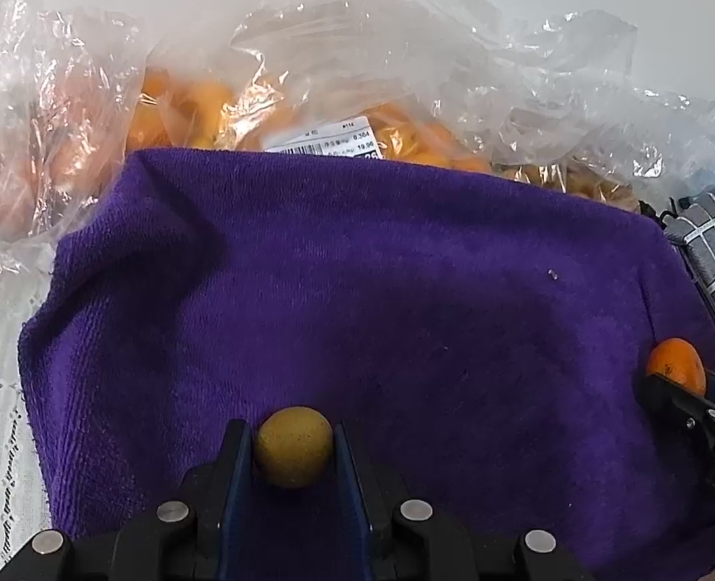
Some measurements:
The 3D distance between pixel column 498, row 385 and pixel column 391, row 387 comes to 0.049 m.
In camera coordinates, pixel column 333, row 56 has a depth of 0.187 m.
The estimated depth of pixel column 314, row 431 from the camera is 0.114 m.
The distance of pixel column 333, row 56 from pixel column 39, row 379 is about 0.193 m.
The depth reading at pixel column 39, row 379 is 0.102 m.
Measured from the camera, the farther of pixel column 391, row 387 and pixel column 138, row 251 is pixel column 391, row 387.
